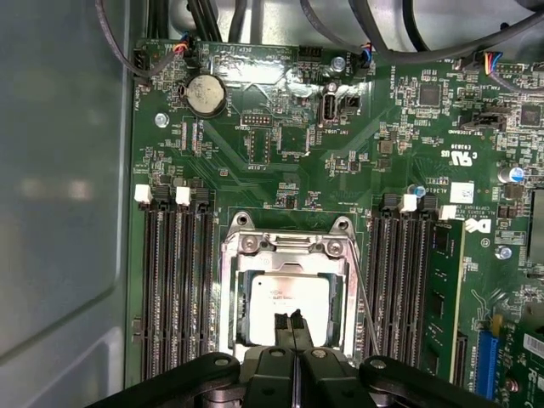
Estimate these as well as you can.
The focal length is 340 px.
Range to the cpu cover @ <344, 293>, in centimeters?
~18.5 centimeters.
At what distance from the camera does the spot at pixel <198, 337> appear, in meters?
~0.187 meters.
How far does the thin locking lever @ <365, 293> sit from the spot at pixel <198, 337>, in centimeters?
~9.6 centimeters.
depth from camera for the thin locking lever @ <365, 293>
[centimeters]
~18.7 centimeters.
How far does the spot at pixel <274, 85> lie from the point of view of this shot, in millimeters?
~183 millimeters.
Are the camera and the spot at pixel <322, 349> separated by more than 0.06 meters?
Yes.
